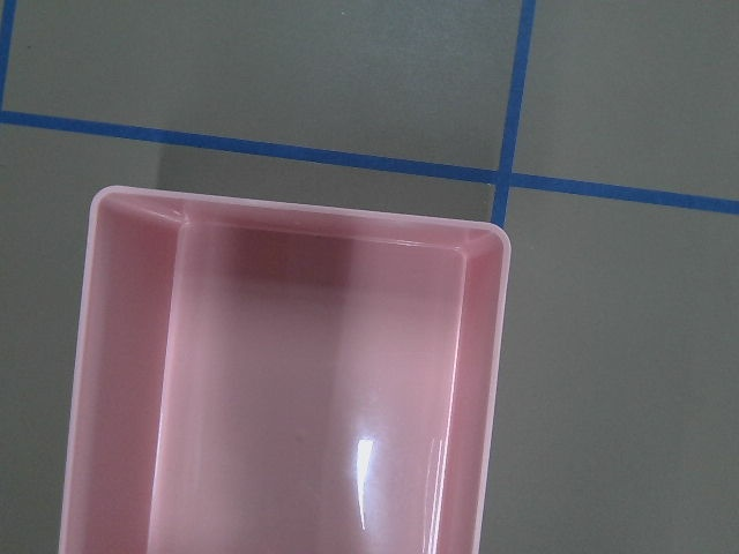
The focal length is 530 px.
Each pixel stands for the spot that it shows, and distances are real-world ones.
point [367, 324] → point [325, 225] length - 8.9 centimetres
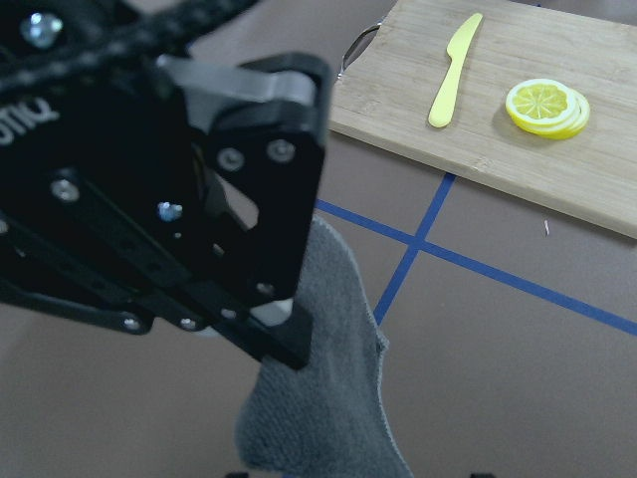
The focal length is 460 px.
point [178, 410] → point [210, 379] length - 3.4 centimetres
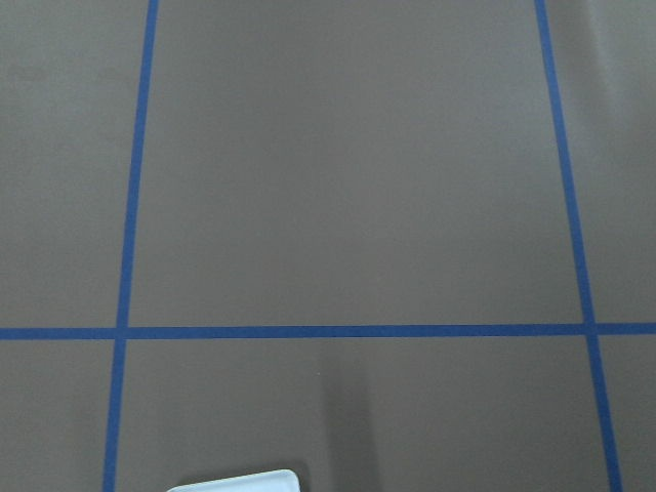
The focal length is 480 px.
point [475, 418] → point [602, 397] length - 10.8 centimetres
